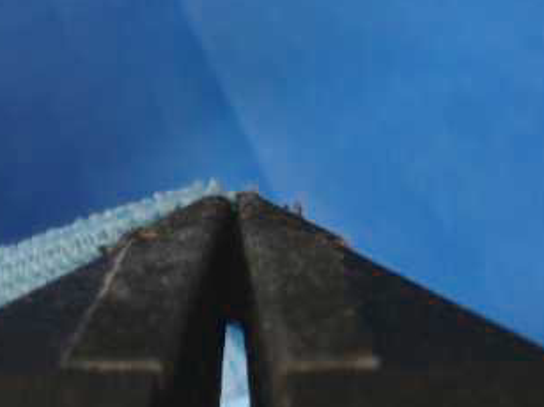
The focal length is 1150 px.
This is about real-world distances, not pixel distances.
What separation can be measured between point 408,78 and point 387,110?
0.039 ft

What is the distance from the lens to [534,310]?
33.1 cm

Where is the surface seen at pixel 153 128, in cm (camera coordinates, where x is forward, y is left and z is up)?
(32.1, 3.3, 2.1)

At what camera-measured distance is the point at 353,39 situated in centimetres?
33.6

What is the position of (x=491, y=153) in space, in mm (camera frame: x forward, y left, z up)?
(338, -64, 15)

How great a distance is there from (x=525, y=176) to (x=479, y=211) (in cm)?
1.8

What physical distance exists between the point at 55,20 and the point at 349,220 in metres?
0.100

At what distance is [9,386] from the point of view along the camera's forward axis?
7.6 cm

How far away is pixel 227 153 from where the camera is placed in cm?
32.4

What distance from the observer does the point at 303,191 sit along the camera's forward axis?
1.068ft

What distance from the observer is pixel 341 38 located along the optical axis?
33.6 cm

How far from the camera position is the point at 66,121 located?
12.48 inches

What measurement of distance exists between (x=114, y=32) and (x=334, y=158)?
7.2 cm

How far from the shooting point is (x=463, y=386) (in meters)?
0.078

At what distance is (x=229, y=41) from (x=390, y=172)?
0.060 m

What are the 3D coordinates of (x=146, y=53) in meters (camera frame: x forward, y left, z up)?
(0.325, 0.036, 0.042)

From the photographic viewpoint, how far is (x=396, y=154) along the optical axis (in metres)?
0.332

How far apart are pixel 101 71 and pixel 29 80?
2.0 centimetres
